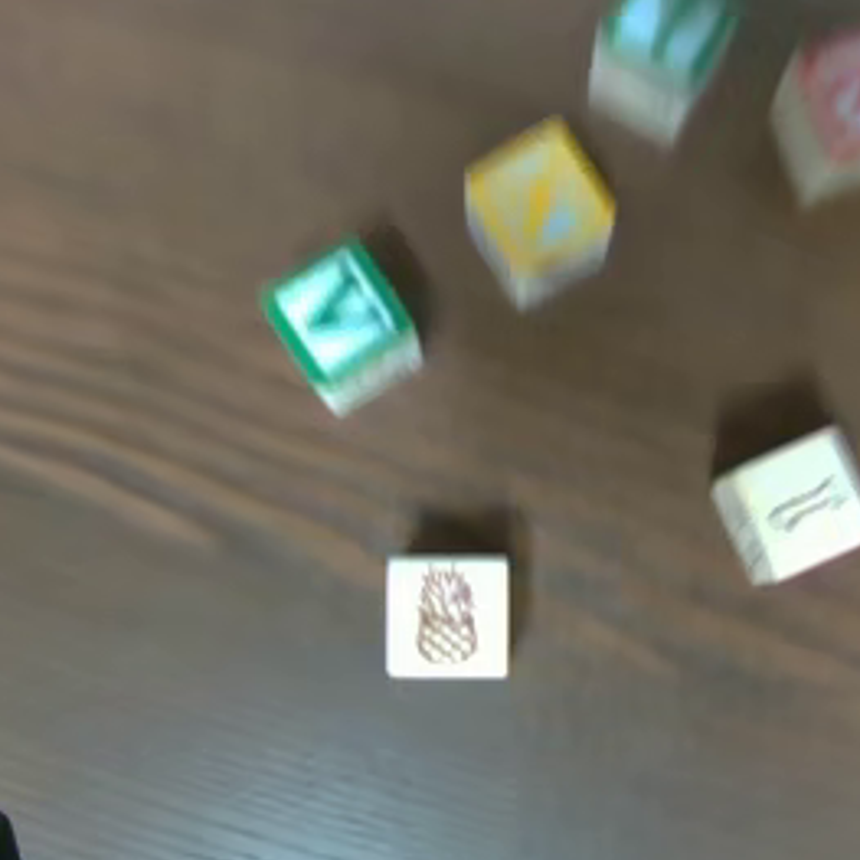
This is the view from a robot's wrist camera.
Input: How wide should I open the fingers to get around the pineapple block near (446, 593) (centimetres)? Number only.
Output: 3.0
